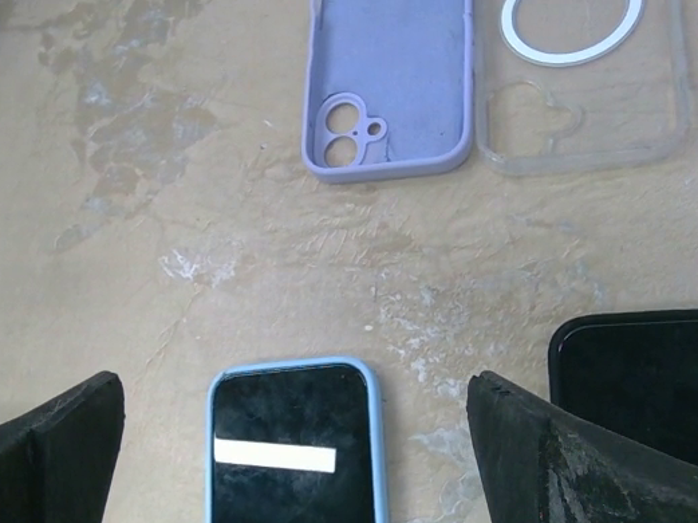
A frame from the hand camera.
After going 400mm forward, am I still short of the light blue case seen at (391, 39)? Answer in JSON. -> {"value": false}
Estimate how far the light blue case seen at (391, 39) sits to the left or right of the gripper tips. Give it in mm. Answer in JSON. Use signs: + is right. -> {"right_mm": 44}
